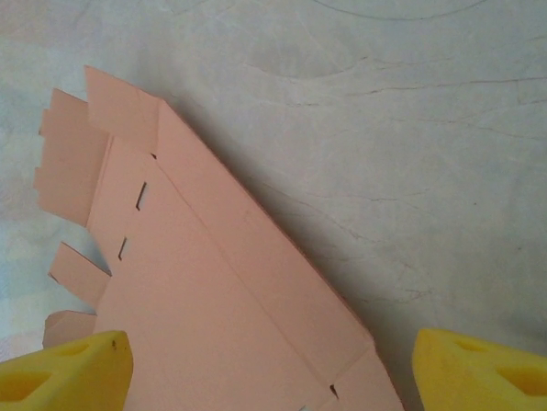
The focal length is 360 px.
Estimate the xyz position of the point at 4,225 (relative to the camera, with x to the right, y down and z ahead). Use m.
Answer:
(-0.338, 0.025, 0.440)

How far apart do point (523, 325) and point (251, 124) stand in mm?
116

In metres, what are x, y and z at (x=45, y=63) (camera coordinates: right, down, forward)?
(-0.195, -0.121, 0.304)

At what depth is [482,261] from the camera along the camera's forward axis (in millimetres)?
101

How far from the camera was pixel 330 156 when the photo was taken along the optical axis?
0.13m

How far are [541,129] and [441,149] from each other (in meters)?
0.02

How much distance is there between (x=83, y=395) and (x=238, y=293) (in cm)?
9.9

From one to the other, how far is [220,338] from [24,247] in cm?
32.9

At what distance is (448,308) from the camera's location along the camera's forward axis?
10.7 centimetres

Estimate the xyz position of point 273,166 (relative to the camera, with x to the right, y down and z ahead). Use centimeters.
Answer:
(0.0, -1.6, 14.7)

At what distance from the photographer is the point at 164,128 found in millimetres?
186

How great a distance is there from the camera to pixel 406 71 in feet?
0.36

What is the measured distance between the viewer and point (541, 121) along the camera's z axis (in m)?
0.09

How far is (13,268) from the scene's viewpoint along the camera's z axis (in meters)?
0.43

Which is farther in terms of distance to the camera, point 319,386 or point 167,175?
point 167,175

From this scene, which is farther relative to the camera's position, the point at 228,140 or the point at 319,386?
the point at 228,140

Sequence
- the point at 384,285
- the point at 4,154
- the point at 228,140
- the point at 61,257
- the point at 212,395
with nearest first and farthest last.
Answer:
the point at 384,285
the point at 228,140
the point at 212,395
the point at 61,257
the point at 4,154

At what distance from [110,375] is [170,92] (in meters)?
0.15

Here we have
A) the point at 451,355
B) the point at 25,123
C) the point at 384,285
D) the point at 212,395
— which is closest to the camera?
the point at 451,355

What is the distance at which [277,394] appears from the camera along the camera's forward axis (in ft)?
0.51

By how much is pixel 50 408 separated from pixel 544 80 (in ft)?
0.42

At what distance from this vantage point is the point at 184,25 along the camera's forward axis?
0.18m

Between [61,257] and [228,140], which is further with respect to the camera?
[61,257]
